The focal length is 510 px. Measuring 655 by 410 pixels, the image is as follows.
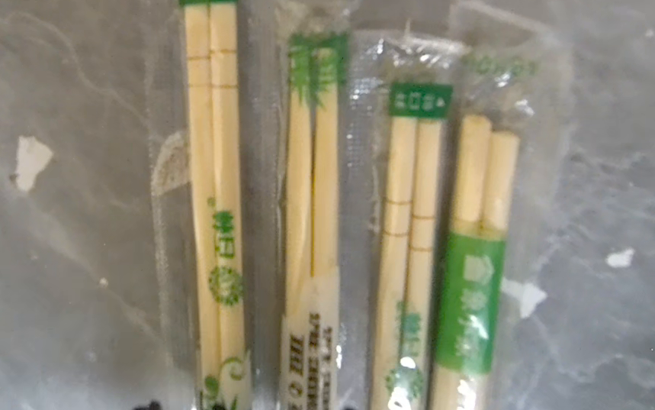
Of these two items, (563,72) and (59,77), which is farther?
(563,72)

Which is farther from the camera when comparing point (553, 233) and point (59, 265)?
point (553, 233)

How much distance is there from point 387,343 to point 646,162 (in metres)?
0.064

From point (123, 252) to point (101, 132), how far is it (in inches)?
0.94

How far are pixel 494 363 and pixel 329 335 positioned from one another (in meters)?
0.039

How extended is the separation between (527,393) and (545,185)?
0.145 feet

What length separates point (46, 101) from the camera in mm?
92

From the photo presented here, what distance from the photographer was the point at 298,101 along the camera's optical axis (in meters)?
0.101

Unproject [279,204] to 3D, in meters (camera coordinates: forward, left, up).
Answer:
(0.106, 0.010, 0.000)

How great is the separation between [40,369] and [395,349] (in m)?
0.075

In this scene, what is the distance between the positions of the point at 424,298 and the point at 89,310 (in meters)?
0.070

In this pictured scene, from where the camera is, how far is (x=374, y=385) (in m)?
0.116

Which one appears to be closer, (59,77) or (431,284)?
(59,77)

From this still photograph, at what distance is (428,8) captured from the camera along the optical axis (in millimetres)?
103

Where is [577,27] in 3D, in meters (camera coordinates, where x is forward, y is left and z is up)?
(0.110, -0.049, 0.034)

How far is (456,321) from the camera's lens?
113mm

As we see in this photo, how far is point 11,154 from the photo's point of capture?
0.304 feet

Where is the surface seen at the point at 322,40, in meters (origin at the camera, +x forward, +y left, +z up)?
(0.099, 0.001, 0.030)

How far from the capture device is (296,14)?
98 millimetres

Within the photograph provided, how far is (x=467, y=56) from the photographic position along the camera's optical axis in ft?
0.351

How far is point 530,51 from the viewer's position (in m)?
0.109
